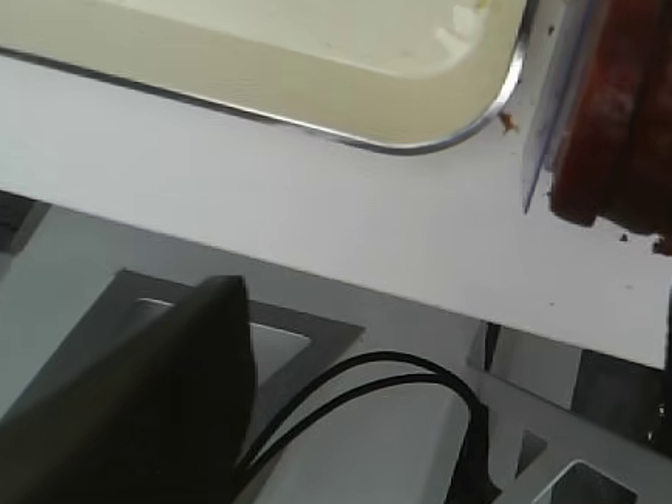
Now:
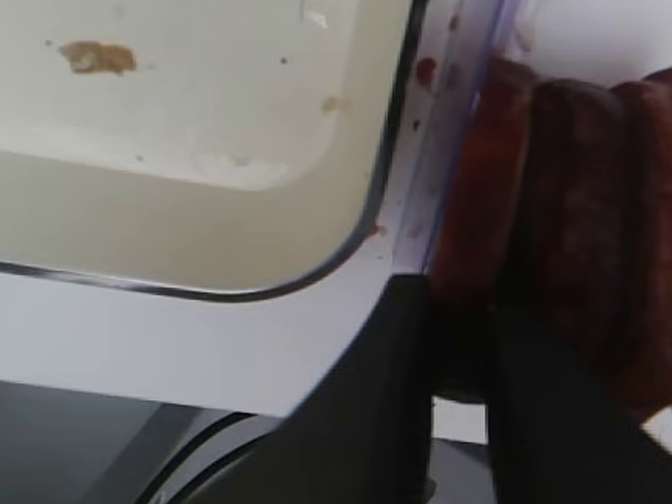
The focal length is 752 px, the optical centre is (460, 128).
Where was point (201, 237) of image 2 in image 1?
[372, 106]
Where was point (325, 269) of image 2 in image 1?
[469, 129]
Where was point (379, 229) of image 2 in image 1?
[513, 127]
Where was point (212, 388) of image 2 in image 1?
[365, 262]
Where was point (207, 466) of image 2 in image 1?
[342, 391]
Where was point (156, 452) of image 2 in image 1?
[299, 379]
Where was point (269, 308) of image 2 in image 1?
[417, 190]
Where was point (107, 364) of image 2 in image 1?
[285, 229]
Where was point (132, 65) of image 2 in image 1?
out of view
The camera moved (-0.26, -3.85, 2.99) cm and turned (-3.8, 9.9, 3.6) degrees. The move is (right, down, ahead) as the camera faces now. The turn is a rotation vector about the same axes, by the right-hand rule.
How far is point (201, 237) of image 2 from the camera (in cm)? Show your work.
Same point in image 1: (372, 106)
Lens distortion: small
Without the rotation = (372, 106) rotated by (3.8, -9.9, -3.6) degrees = (233, 64)
Shift in y = 64 − 237 = -173 px
Pixels from centre = 64 − 128 = -64 px
Depth = (focal length × move down − pixels from centre × move ahead) / shift = (752 × (-3.85) − (-64) × 2.99) / (-173) = (-2895.2 − (-191.36)) / (-173) = -2703.84 / (-173) = 15.6 cm
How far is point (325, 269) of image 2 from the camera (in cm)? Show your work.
Same point in image 1: (469, 129)
Lens distortion: small
Without the rotation = (469, 129) rotated by (3.8, -9.9, -3.6) degrees = (336, 82)
Shift in y = 82 − 269 = -187 px
Pixels from centre = 82 − 128 = -46 px
Depth = (focal length × move down − pixels from centre × move ahead) / shift = (752 × (-3.85) − (-46) × 2.99) / (-187) = (-2895.2 − (-137.54)) / (-187) = -2757.66 / (-187) = 14.7 cm
